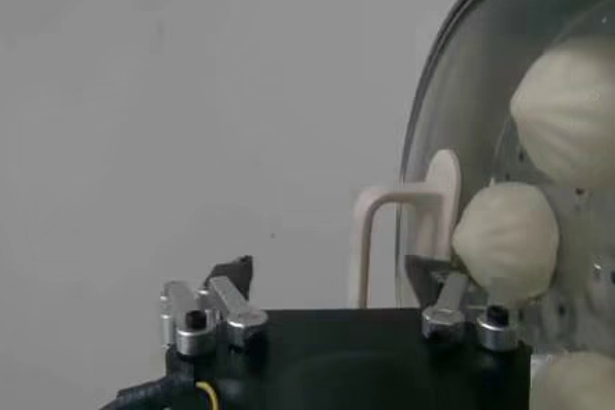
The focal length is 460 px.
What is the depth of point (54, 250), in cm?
51.9
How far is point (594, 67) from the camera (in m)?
0.20
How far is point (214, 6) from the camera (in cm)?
50.0
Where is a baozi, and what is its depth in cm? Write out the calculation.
Location: (592, 96)
Edge pixels: (590, 36), (590, 187)
Span in pixels = 187 - 36 = 151 px
Physical span ≈ 7.2 cm
Distance from the camera = focal length · physical span / span in pixels = 460 · 7.2 / 151 = 21.9 cm
